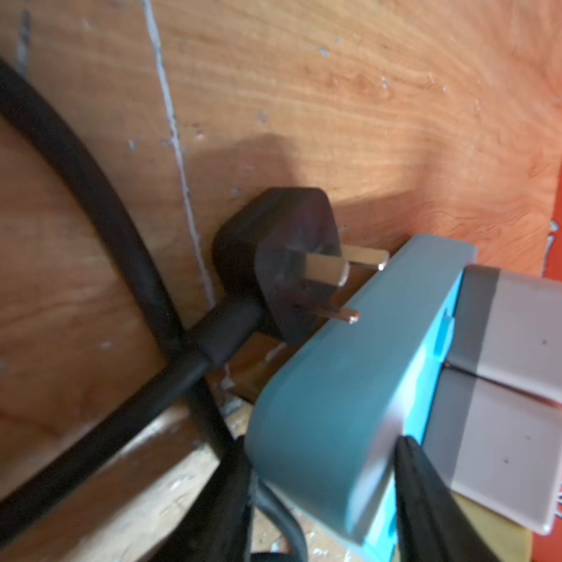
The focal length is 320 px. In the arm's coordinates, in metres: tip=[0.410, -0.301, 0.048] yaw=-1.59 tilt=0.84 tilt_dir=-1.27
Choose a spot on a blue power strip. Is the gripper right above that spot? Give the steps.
Blue power strip: at (354, 379)
Spot straight below the gripper: (321, 450)
Offset right in the image: about 0.002 m
Offset up in the image: about 0.026 m
Image right, in the arm's axes = (cos(yaw), sin(yaw)) = (cos(-1.59), sin(-1.59)) = (-0.019, -1.000)
Image up, in the arm's axes = (-sin(yaw), cos(yaw)) = (1.000, -0.019)
Move = offset right * image right + offset up * image up = 0.002 * (-0.019, -1.000) + 0.026 * (1.000, -0.019) = (0.026, -0.002) m
Target = tip + move = (0.410, -0.301) + (0.026, -0.002) = (0.436, -0.303) m
Length of the move = sqrt(0.026^2 + (-0.002)^2) = 0.026 m
Lined up (within 0.02 m)? 0.026 >= 0.02, so no
